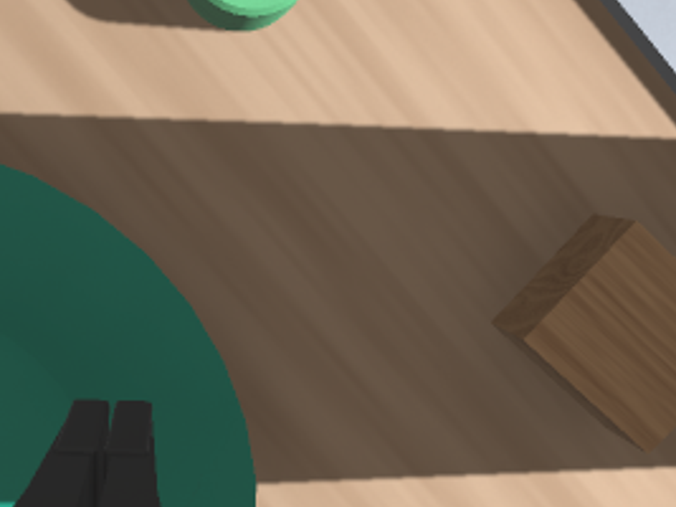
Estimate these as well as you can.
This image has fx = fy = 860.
**Question:** Tell me how far into the scene pixel (x=459, y=275) sits, measured from the camera. Report lengths in mm. Leave out the unit.
**Answer:** 183

**Question:** Tell me how far into the scene the block at (x=626, y=330) sits, measured from the camera. Report lengths in mm. Leave out the unit.
**Answer:** 174

**Question:** Estimate the distance from the camera to pixel (x=555, y=305). Report lengths in mm. Leave out the unit.
**Answer:** 171

**Question:** In this picture, how far from the camera is pixel (x=191, y=467)? Report lengths in mm. Leave out the unit.
**Answer:** 164

